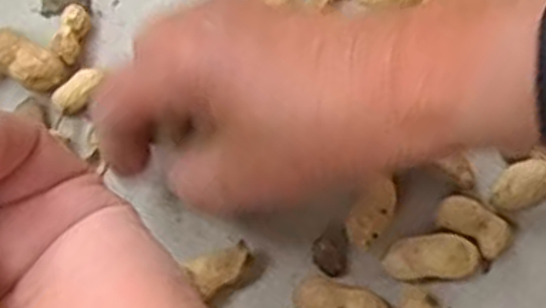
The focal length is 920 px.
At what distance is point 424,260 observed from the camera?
330 millimetres

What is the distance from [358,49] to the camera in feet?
0.843

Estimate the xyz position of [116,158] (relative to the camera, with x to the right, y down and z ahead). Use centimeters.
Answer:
(-5.5, 0.2, 31.9)

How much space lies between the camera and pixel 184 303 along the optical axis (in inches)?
6.71

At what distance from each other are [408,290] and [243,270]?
6.2 centimetres

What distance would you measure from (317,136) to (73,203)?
0.089 meters

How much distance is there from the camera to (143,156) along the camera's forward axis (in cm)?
32.1

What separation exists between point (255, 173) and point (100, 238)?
10.1cm

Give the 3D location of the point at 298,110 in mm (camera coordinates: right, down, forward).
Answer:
(7, -12, 262)

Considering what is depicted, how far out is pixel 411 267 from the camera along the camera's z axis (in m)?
0.331

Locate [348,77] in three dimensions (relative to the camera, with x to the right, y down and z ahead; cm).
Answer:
(2.1, -2.1, 25.7)

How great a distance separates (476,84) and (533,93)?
0.048ft

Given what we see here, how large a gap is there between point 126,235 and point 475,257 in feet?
0.603

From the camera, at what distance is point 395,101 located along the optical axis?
25.2cm

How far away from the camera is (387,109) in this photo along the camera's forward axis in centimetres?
25.3

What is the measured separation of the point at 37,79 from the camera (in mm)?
353

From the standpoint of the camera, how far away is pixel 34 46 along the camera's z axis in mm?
357

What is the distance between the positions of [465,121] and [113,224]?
10.6 cm
